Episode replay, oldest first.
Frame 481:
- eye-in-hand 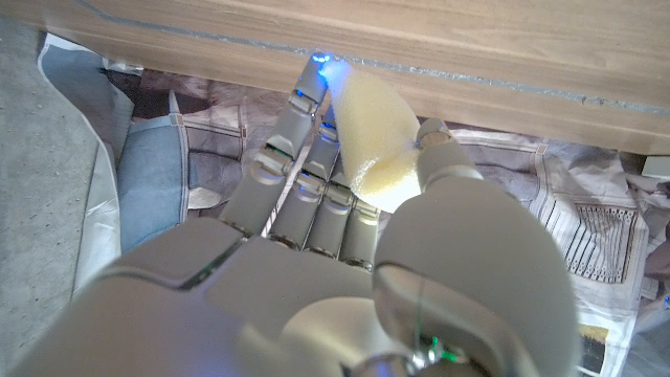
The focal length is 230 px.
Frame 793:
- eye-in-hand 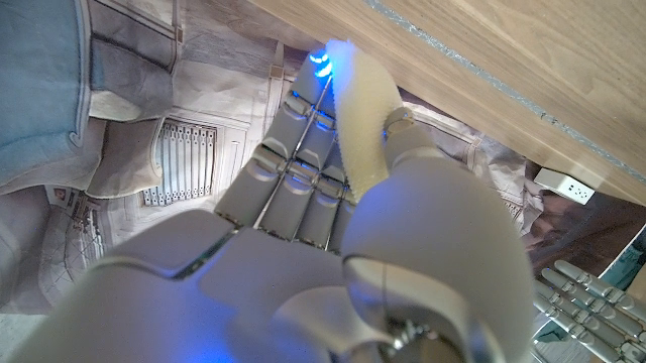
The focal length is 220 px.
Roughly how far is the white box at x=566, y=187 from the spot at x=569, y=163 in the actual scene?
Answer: About 195 millimeters.
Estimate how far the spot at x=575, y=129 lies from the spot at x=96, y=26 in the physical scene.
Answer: About 829 millimeters.
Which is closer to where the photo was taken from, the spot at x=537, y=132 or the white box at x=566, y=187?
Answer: The spot at x=537, y=132.
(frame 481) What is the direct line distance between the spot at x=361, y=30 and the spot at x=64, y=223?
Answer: About 732 millimeters.
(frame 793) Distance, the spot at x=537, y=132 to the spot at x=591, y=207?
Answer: About 675 millimeters.
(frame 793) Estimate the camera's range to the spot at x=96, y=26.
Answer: About 423 millimeters.
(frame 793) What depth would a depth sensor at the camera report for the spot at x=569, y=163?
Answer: About 521 millimeters.
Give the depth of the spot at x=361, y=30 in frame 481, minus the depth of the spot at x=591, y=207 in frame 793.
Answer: -540 millimeters.
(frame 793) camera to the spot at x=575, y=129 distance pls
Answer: About 328 millimeters.
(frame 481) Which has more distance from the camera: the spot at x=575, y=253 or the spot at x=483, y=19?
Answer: The spot at x=575, y=253.
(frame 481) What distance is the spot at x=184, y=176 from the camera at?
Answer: About 618 millimeters.
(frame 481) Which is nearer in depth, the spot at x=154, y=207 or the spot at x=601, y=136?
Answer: The spot at x=601, y=136.
